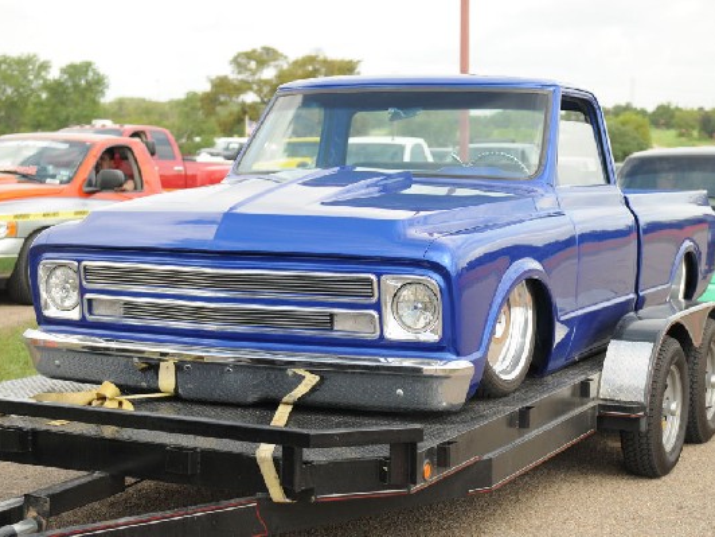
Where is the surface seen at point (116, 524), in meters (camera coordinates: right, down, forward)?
(-0.77, 0.82, 4.15)

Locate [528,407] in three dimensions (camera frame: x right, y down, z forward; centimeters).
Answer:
(68, 55, 514)

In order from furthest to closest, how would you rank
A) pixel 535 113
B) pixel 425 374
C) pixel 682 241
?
pixel 682 241 > pixel 535 113 > pixel 425 374

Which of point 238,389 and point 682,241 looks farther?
point 682,241

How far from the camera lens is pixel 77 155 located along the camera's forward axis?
13839 mm

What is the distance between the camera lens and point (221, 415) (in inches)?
188

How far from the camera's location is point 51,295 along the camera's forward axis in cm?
535

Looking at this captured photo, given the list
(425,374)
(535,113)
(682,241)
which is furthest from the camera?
(682,241)

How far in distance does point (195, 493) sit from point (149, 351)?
1.28 meters

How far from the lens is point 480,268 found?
16.0 ft

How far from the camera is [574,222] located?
20.1 feet

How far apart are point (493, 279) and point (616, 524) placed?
150 centimetres

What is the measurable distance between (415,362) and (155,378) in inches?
42.7

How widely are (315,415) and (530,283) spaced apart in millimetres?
1304

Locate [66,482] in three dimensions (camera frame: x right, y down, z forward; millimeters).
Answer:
(-1075, 790, 4792)

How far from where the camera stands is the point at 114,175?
13.0 meters

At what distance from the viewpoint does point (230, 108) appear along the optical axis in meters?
72.7

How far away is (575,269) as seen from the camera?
6.03m

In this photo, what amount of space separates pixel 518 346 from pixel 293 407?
113 centimetres

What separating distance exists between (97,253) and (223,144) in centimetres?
4793

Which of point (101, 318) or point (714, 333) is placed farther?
point (714, 333)

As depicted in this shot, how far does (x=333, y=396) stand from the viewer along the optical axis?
4.76 meters

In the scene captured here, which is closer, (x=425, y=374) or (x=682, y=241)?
(x=425, y=374)
